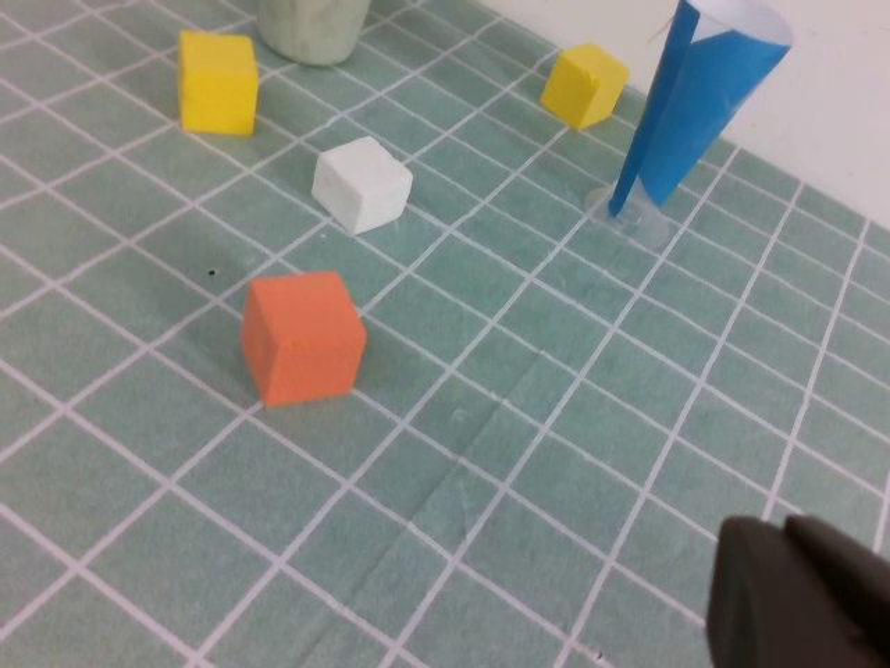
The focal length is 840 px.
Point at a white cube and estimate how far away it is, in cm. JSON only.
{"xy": [363, 187], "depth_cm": 40.7}
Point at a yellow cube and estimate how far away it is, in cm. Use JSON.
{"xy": [217, 66], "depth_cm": 41.9}
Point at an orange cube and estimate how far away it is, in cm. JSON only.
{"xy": [303, 334], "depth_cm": 31.9}
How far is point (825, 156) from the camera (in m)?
0.59
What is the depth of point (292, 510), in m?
0.31
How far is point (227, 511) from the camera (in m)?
0.30
